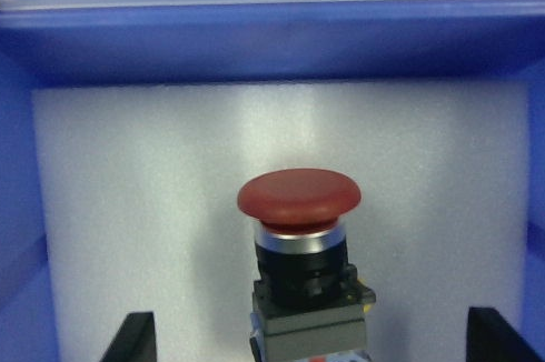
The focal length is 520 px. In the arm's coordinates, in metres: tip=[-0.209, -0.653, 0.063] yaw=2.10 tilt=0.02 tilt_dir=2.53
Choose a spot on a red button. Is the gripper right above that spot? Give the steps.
Red button: pixel (299, 238)
Going straight down, the gripper lands at: (308, 322)
Gap right in the image ~ -0.002 m
Gap up in the image ~ 0.027 m
Image right, in the arm's axes = (cos(yaw), sin(yaw)) = (cos(2.10), sin(2.10)) = (-0.505, 0.863)
Image up, in the arm's axes = (-sin(yaw), cos(yaw)) = (-0.863, -0.505)
Move = gap right * image right + gap up * image up = -0.002 * (-0.505, 0.863) + 0.027 * (-0.863, -0.505) = (-0.022, -0.015) m
New position = tip + move = (-0.209, -0.653) + (-0.022, -0.015) = (-0.231, -0.668) m
Distance to move = sqrt((-0.022)**2 + (-0.015)**2) = 0.027 m
Lined up (within 0.02 m)? 0.027 >= 0.02, so no
